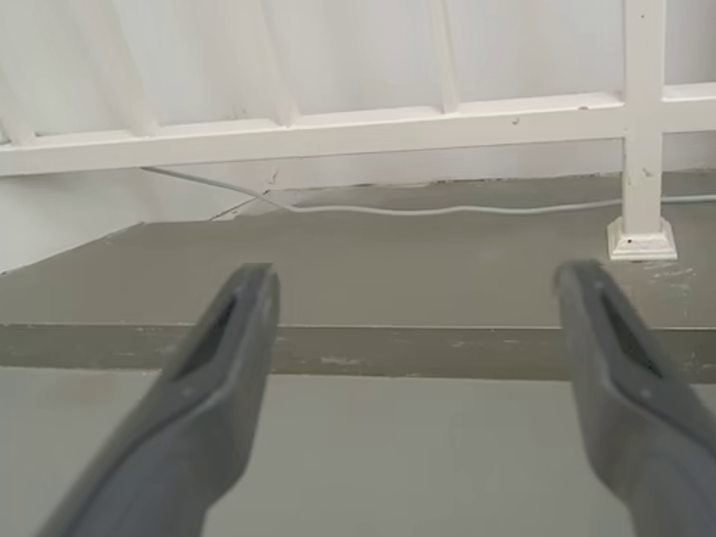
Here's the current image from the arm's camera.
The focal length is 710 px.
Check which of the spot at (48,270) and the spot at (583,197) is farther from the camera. Probably the spot at (48,270).
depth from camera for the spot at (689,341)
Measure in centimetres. 67.5 cm from the camera.
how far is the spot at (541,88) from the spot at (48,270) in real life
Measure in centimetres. Just about 76.3 cm.
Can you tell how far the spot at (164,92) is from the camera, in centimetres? Depth: 110.7 cm.
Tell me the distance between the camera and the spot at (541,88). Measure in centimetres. Roughly 96.5 cm.
